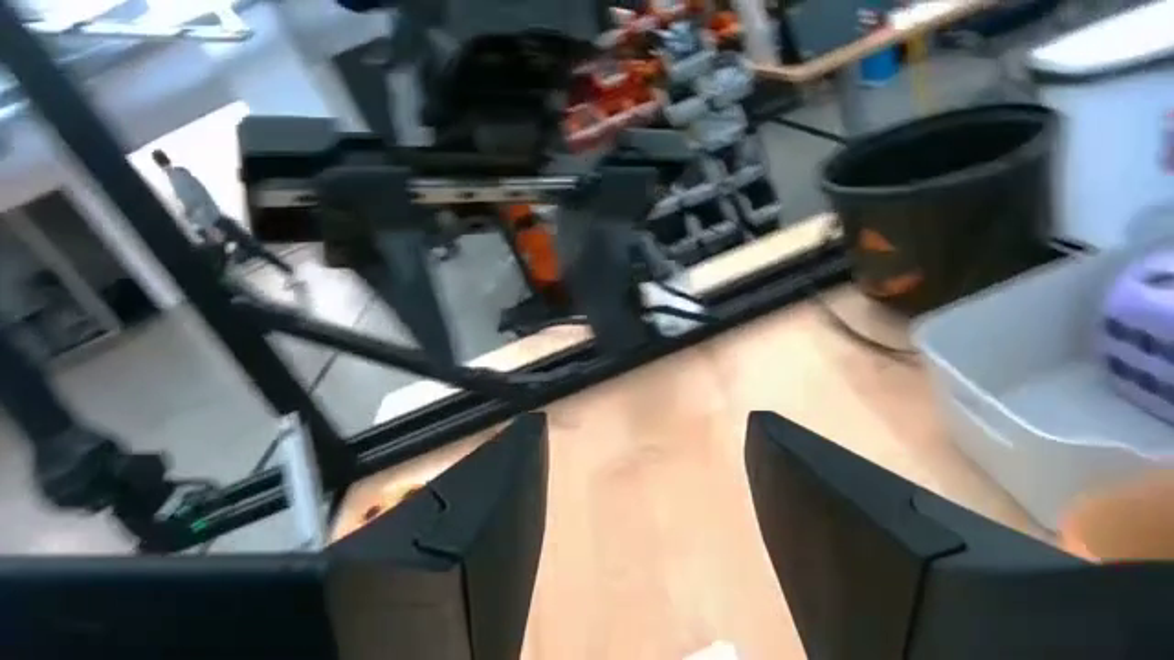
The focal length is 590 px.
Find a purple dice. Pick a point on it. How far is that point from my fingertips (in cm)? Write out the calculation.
Where the fingertips would meet: pixel (646, 433), depth ≈ 10.9 cm
Purple dice: pixel (1134, 338), depth ≈ 33.6 cm
Ahead = object depth - fingertip depth = 33.6 - 10.9 = 22.7 cm
Right of the fingertips ≈ 30.3 cm
Down from the fingertips ≈ -1.5 cm
Distance = √(ahead² + right² + down²) = √(22.7² + 30.3² + (-1.5)²) = 37.9 cm
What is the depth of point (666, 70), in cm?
198.2
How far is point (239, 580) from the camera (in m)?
0.035
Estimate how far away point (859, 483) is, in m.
0.075
